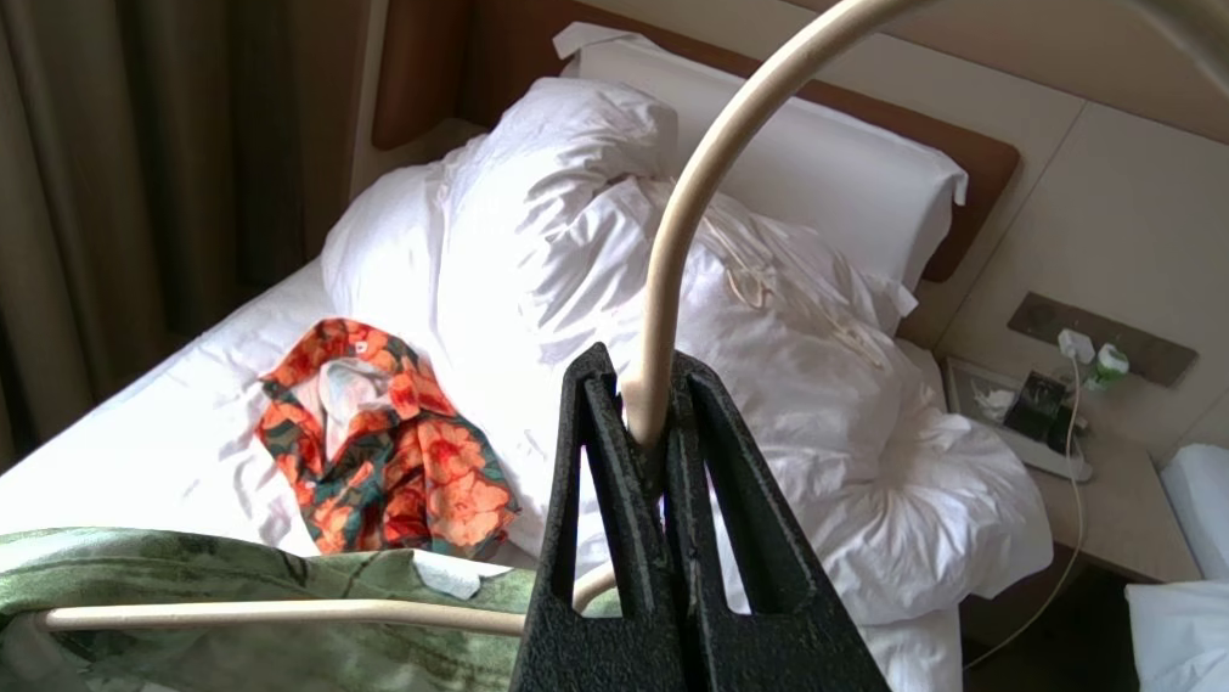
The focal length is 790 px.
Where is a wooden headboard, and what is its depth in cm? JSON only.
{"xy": [471, 31], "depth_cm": 153.9}
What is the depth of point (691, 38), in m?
1.389
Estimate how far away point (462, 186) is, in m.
1.134
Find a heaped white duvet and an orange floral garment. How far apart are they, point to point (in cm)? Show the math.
Heaped white duvet: pixel (908, 489), depth ≈ 108.4 cm
Orange floral garment: pixel (406, 493), depth ≈ 92.9 cm
Offset across the image ≈ 66.0 cm
Depth offset = 108.4 − 92.9 = 15.5 cm
Distance = √(offset across the image² + depth offset²) = √(66.0² + 15.5²) = 67.8 cm
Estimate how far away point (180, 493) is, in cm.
95.5
